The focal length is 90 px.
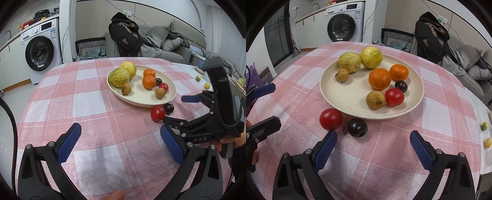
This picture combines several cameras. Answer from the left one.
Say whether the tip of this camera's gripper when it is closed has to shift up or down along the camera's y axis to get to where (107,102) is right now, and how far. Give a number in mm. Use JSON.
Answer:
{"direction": "up", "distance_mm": 21}

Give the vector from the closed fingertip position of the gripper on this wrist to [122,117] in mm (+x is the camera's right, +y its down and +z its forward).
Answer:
(3, 7, 61)

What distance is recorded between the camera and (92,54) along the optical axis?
148.1 cm

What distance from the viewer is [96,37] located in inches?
55.26

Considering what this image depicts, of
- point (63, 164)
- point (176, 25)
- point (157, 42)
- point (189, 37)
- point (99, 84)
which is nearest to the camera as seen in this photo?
point (63, 164)

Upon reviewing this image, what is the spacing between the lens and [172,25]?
1.444 meters

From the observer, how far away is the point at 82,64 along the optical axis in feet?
1.289

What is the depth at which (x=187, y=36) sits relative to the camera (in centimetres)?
162.8

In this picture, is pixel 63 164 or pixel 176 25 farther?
pixel 176 25

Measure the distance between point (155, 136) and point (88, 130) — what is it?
0.124 m

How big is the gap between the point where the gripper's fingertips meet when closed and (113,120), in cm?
5.7

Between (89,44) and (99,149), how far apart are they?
1713 mm

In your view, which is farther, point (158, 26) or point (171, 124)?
point (158, 26)

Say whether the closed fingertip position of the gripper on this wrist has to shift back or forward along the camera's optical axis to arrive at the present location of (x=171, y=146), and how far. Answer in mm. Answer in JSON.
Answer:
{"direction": "back", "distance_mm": 56}

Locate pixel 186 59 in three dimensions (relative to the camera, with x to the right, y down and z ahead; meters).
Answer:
(1.139, -0.642, 1.271)

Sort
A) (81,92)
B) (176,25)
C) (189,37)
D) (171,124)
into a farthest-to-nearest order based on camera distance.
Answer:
(189,37), (176,25), (81,92), (171,124)

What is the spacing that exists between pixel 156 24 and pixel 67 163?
2239 millimetres

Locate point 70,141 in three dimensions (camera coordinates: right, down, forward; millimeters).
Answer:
(-52, 46, 80)

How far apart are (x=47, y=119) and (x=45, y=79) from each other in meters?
0.226

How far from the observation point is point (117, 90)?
0.822ft

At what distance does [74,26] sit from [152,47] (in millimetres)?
1256

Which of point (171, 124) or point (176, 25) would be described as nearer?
point (171, 124)

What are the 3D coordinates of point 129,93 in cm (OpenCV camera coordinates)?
(2.3, -0.8, 24.3)

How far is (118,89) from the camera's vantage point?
0.828 ft

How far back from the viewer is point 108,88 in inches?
10.36

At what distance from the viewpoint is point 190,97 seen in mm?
192

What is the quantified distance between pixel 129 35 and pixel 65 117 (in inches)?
36.36
